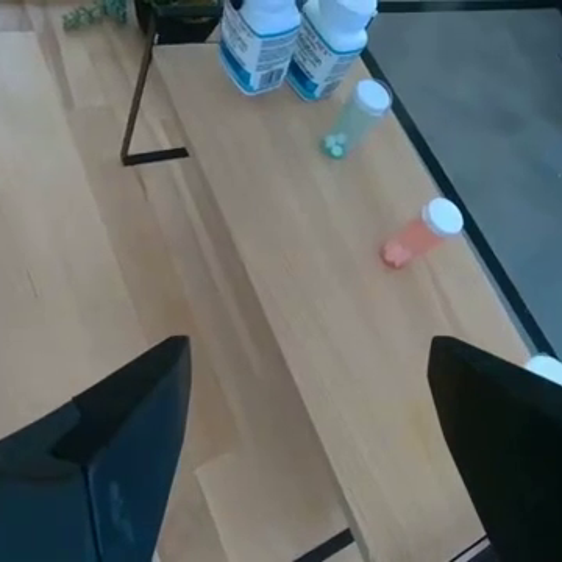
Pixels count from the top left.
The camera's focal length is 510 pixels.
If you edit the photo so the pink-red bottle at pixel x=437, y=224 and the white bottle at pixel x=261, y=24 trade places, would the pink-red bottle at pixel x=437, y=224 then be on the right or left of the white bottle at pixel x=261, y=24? left
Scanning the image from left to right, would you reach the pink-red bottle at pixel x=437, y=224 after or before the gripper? after
